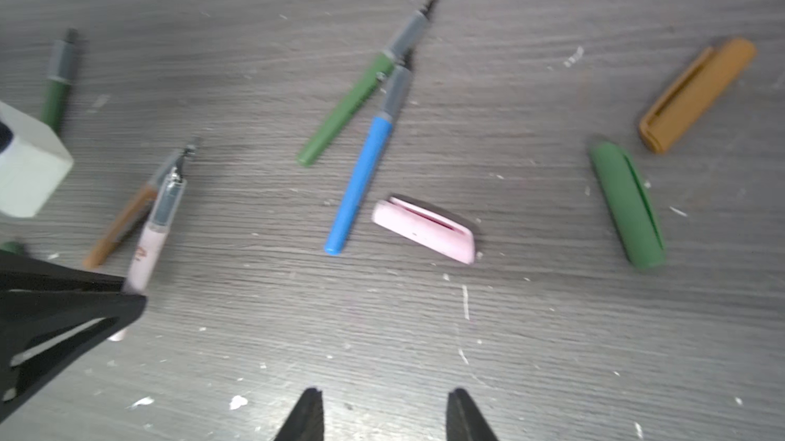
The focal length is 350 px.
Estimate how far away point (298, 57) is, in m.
0.239
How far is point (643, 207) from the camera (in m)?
0.165
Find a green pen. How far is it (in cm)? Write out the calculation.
Location: (400, 44)
Edges: (298, 162), (433, 6)
Size in the image = sqrt((433 - 298)**2 + (162 - 6)**2) = 206 px
Physical size ~ 12.3 cm
Distance = focal length * physical size / size in the image = 350 * 12.3 / 206 = 20.9 cm
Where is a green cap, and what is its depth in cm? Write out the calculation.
Location: (637, 225)
Edges: (610, 211), (647, 197)
Size in the image = sqrt((647 - 610)**2 + (211 - 197)**2) = 40 px
Physical size ~ 1.8 cm
Distance = focal length * physical size / size in the image = 350 * 1.8 / 40 = 15.8 cm
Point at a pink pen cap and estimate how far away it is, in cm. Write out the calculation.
Location: (400, 217)
Edges: (376, 205), (475, 249)
Size in the image = sqrt((475 - 376)**2 + (249 - 205)**2) = 108 px
Physical size ~ 5.9 cm
Distance = focal length * physical size / size in the image = 350 * 5.9 / 108 = 19.1 cm
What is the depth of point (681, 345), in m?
0.164
